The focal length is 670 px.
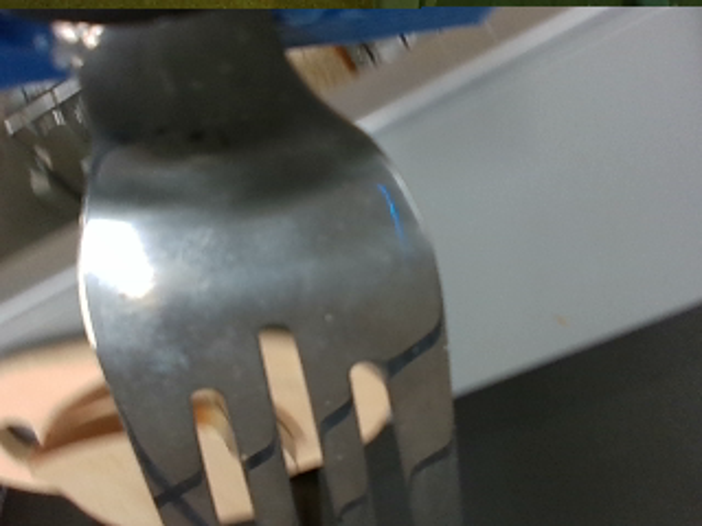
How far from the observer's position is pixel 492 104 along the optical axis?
233 mm

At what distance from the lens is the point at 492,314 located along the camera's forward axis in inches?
12.50

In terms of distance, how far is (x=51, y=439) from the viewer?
0.282 metres

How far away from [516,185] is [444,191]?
0.029 meters

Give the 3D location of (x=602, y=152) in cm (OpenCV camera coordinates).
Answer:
(9.1, -4.1, 25.4)

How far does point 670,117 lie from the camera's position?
9.72 inches

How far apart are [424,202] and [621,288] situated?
0.117m

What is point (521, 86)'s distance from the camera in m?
0.230

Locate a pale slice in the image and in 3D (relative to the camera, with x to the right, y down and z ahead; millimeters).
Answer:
(44,406), at (-139, 64, 296)

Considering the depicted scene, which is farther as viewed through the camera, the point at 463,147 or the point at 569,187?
the point at 569,187

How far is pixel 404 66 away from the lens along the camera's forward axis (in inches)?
9.28

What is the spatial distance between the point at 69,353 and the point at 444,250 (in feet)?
0.530

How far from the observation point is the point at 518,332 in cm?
33.1

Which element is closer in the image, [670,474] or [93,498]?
[93,498]

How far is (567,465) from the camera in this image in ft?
1.538

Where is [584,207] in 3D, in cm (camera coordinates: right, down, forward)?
(9.1, -2.2, 27.4)

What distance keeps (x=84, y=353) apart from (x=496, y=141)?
18.6 centimetres

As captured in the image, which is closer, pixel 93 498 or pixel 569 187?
pixel 569 187
